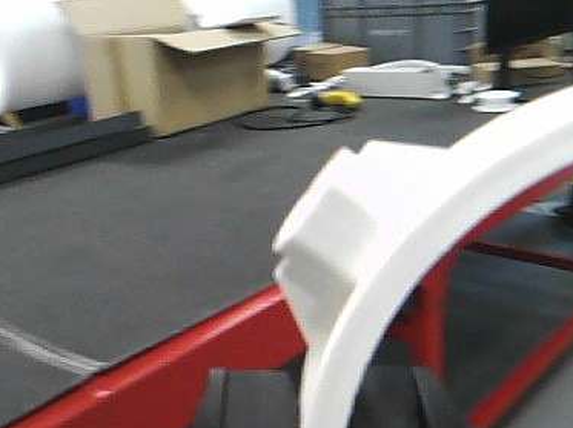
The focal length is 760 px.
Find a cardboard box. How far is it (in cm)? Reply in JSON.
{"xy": [152, 66], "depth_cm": 188.3}
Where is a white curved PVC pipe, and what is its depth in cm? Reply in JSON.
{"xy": [381, 214], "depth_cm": 10.1}
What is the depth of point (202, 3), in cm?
226.7
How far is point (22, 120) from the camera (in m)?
2.264
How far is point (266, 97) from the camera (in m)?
2.282
